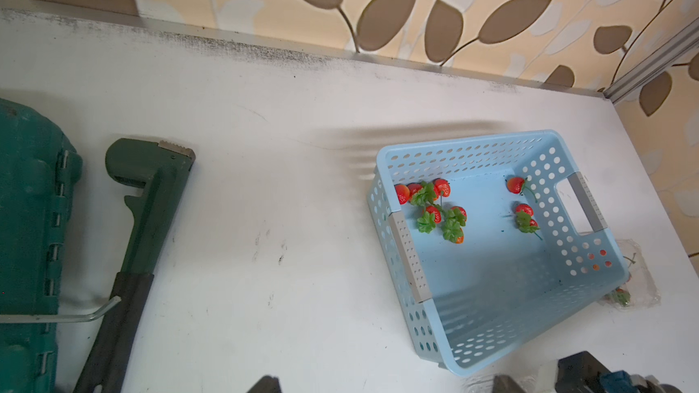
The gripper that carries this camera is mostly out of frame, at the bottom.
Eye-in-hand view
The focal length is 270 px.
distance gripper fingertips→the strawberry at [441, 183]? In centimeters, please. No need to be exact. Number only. 30
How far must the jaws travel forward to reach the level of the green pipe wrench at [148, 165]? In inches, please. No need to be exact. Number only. 7
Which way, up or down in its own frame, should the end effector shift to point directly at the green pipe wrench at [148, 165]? up
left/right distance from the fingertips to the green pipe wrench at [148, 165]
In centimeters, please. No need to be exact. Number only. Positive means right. -22
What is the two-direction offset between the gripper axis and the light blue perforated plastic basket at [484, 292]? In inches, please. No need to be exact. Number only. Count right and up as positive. [5, -5]
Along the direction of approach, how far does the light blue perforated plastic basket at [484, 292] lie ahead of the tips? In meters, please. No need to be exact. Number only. 0.22
